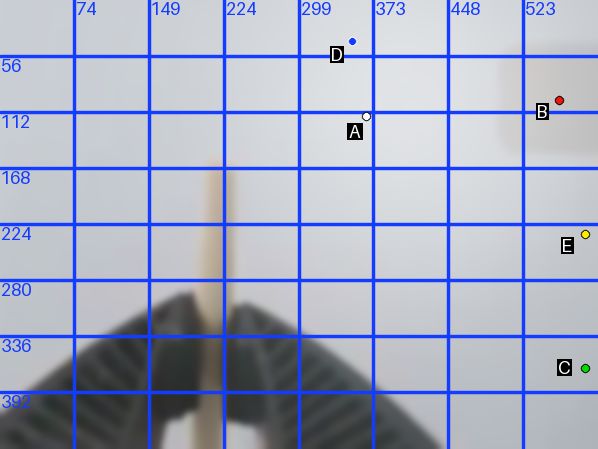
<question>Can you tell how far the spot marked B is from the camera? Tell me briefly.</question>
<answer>41.5 centimetres.</answer>
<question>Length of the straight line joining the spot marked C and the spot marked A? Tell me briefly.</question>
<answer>Close to 19.2 centimetres.</answer>
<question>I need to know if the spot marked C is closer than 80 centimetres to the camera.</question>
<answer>Yes.</answer>
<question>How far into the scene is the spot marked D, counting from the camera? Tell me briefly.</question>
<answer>Roughly 43.9 centimetres from the viewpoint.</answer>
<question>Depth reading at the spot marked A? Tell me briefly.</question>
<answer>The spot marked A sits about 45.0 centimetres away.</answer>
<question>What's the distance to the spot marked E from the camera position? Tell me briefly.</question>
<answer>Roughly 43.4 centimetres.</answer>
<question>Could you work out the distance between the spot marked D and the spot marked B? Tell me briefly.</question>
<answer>Just about 11.8 centimetres.</answer>
